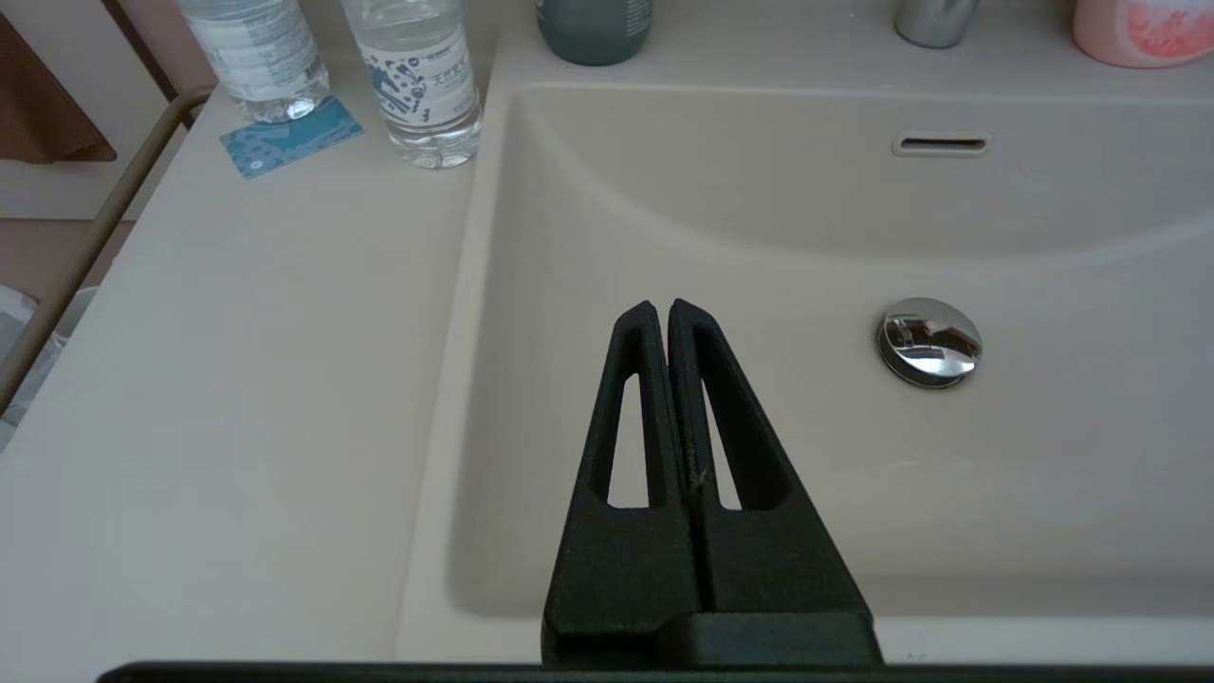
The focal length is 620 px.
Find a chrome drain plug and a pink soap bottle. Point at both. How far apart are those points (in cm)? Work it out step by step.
Chrome drain plug: at (929, 342), depth ≈ 42.3 cm
Pink soap bottle: at (1144, 34), depth ≈ 38.6 cm
Gap in the image plane ≈ 22.9 cm
Depth gap = 42.3 − 38.6 = 3.7 cm
Straight-line distance = √(gap in the image plane² + depth gap²) = √(22.9² + 3.7²) = 23.2 cm
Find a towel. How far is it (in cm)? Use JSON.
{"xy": [48, 131], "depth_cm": 55.2}
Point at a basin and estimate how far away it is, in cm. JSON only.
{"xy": [790, 205], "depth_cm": 44.8}
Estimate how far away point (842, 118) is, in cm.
40.7
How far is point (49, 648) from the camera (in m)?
0.262
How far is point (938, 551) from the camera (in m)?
0.351
